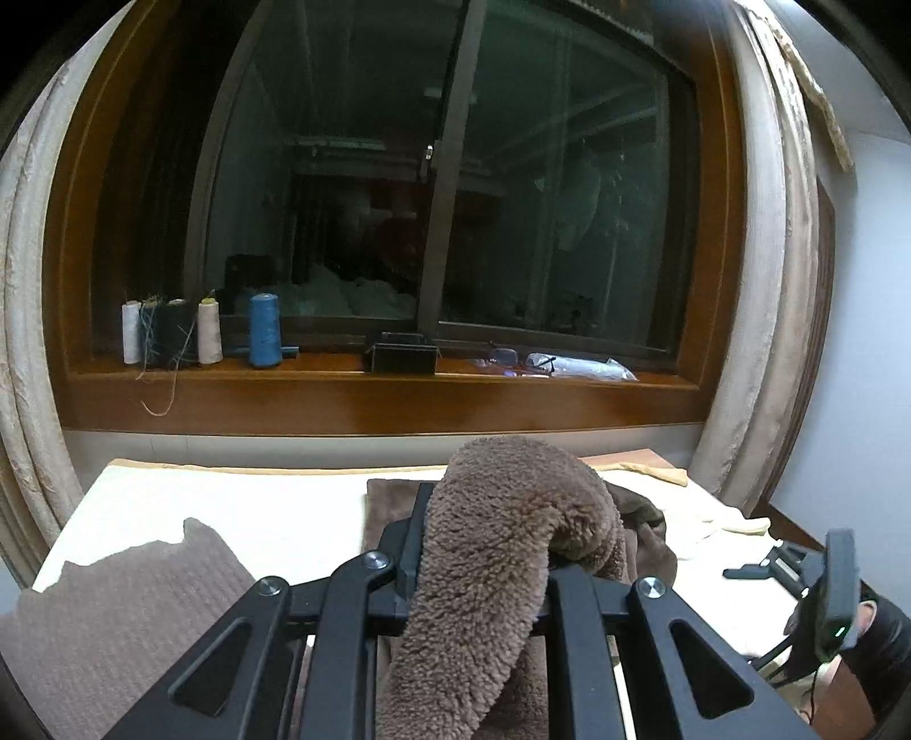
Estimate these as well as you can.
Is the small black box located at x=397, y=353 supposed to come closer to the camera or go farther from the camera to get to the brown fleece garment located at x=511, y=499?
Answer:
Closer.
If someone slid the small black box located at x=397, y=353 over to the brown fleece garment located at x=511, y=499, would it travel up or down in the frame?
Answer:
Down.
